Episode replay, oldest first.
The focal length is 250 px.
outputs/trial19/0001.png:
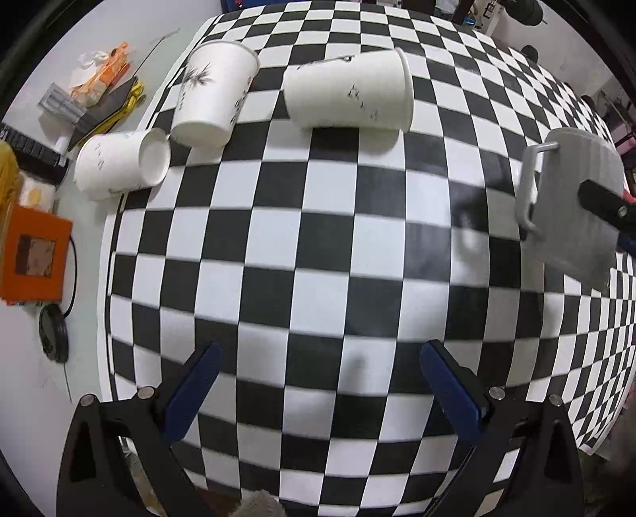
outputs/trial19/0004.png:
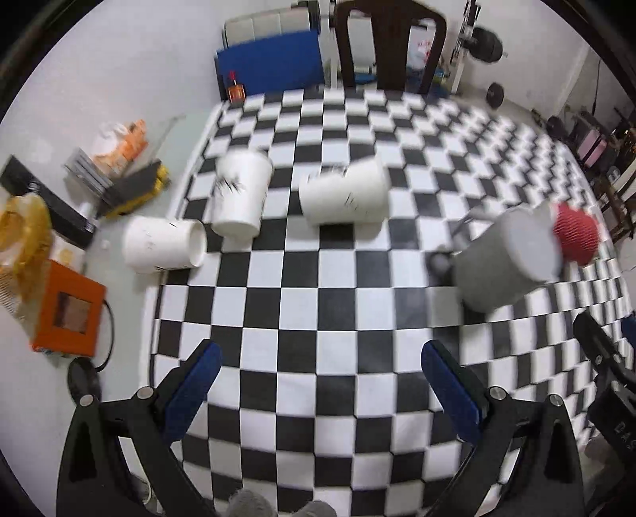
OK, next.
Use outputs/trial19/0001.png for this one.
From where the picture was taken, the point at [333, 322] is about 6.8 in away.
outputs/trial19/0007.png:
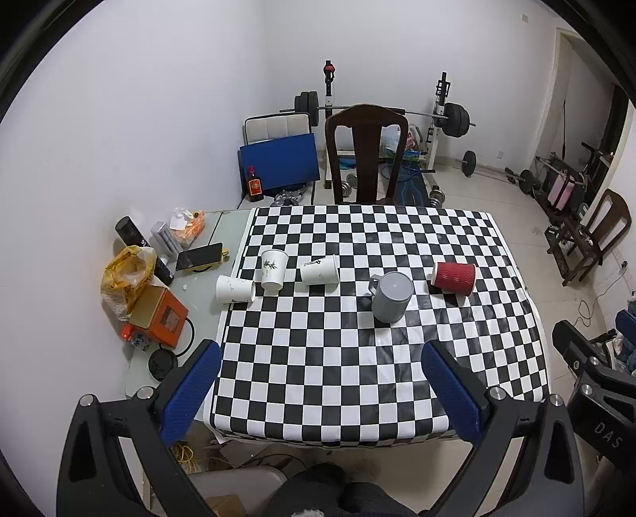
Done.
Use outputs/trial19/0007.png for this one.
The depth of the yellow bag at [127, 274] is 17.9 in.
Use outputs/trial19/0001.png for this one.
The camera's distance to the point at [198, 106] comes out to 5.5 in.
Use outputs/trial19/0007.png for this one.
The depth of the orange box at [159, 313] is 18.9 in.
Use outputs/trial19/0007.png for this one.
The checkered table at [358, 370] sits 19.6 in from the camera.
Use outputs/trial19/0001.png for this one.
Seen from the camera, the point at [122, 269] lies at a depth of 7.4 in.
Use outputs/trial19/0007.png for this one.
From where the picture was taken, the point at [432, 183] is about 82.6 in away.
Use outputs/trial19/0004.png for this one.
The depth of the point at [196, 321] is 10.6 in.
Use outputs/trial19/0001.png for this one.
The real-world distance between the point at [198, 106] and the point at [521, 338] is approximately 13.2 in.
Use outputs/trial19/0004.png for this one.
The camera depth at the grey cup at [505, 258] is 6.7 in.
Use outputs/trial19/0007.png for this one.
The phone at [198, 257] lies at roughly 27.3 in from the camera.
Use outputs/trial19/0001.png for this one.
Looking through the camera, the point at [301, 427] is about 6.5 in away.
